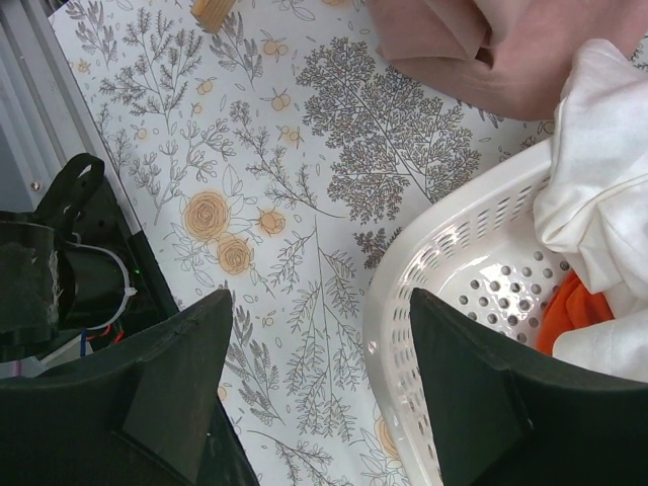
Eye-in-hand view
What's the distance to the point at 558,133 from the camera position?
Maybe 17.1 cm.
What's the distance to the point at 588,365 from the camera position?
Maybe 18.9 cm.
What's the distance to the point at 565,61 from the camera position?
Maybe 24.7 cm.
